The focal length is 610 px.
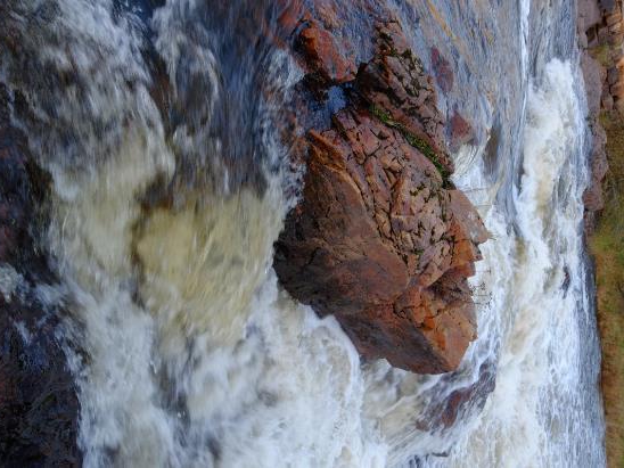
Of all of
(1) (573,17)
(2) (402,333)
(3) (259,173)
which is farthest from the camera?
(1) (573,17)

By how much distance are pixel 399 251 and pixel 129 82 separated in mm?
2210

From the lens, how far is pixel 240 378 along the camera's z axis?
4663 mm

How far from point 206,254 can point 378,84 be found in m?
1.78

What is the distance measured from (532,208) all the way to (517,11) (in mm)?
2769

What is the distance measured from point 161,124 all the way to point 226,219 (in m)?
0.77

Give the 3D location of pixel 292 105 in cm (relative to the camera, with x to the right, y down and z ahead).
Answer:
(-14, -88, 414)

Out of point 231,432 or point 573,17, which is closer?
point 231,432

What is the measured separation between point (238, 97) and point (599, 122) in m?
9.31

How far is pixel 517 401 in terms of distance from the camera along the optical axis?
8.57 meters

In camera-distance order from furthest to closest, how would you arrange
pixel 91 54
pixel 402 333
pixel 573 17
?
pixel 573 17 > pixel 402 333 > pixel 91 54

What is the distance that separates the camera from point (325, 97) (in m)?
4.30

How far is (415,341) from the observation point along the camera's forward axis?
5018mm

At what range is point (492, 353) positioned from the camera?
7150 millimetres

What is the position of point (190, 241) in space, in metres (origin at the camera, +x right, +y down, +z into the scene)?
(-0.81, 0.05, 4.04)

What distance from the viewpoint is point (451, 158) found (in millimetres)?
5175

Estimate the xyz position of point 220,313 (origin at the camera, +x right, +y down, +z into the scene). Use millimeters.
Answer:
(-659, 573, 4369)

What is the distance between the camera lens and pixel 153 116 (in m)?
3.68

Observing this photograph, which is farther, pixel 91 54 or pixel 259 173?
pixel 259 173

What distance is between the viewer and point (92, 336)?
3893mm

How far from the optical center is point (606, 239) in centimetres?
1097

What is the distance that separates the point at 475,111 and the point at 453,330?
2.32 m

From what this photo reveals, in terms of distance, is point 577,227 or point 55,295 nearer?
point 55,295
